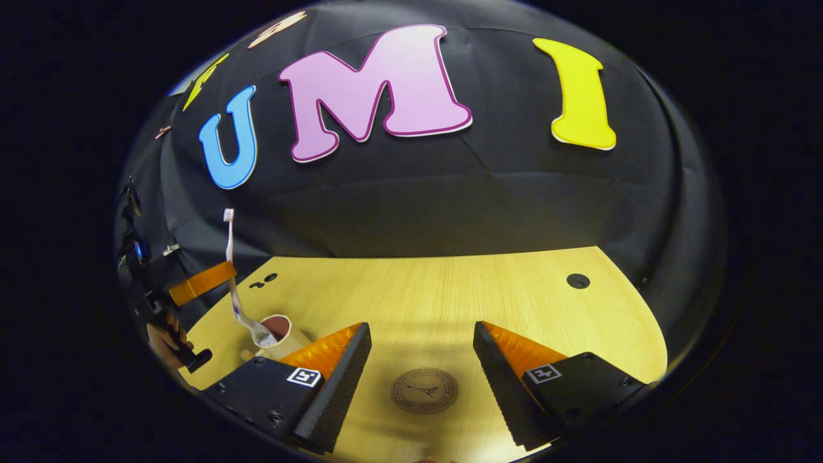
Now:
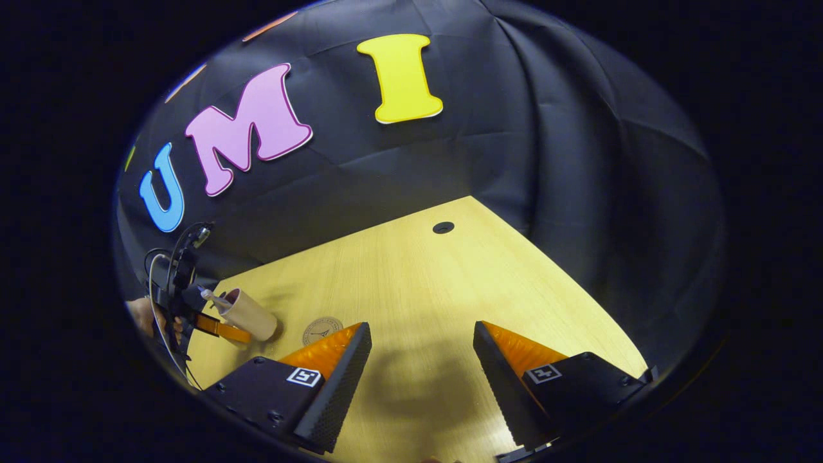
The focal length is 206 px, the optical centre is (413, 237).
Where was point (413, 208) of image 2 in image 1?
[542, 245]
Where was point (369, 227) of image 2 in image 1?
[488, 253]
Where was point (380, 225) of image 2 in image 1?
[502, 255]
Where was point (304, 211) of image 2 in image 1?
[421, 215]
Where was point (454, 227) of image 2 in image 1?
[590, 284]
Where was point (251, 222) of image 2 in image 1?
[342, 208]
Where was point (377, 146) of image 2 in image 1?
[541, 165]
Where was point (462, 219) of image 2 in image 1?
[595, 275]
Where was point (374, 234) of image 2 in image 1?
[495, 265]
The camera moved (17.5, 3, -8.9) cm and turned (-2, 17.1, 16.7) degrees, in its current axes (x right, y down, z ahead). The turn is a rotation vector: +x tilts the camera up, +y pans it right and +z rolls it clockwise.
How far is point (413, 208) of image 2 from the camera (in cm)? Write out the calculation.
Same point in image 1: (542, 245)
Lens distortion: too large to triangulate
Depth ≈ 60.7 cm
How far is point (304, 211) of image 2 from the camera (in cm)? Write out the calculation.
Same point in image 1: (421, 215)
Lens distortion: too large to triangulate
Depth ≈ 52.1 cm
